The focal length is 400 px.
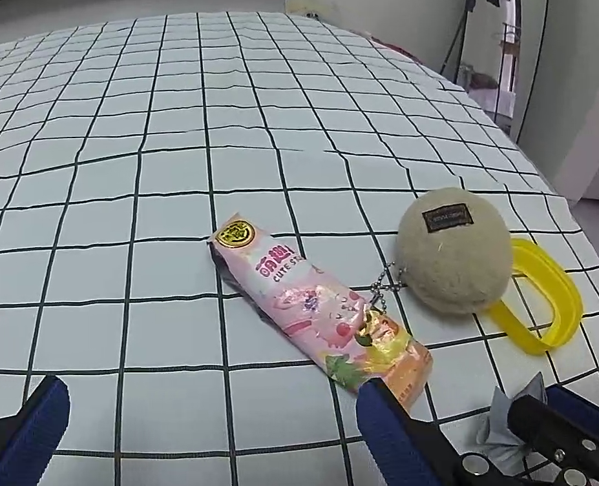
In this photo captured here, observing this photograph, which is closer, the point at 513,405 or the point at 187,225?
the point at 513,405

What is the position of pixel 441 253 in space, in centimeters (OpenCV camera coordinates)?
(6.8, 0.4, 18.1)

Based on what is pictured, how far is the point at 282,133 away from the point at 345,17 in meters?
1.250

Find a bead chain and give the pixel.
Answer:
[379,286]

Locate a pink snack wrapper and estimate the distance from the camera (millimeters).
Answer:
(317, 313), 171 millimeters

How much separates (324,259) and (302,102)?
18.3 cm

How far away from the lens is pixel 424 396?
17.2 centimetres

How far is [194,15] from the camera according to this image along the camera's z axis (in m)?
0.522

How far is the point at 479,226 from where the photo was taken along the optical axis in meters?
0.185

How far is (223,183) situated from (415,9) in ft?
4.727

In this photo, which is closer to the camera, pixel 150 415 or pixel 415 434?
pixel 415 434

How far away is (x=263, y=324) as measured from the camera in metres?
0.184

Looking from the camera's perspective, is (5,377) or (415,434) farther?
(5,377)

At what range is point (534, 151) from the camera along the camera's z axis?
1.536 meters

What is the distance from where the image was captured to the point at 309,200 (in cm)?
24.9

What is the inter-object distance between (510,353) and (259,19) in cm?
53.6

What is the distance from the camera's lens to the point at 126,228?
21.1cm

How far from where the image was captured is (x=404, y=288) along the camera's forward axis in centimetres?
21.4

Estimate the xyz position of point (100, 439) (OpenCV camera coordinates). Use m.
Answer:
(-0.078, 0.081, 0.132)
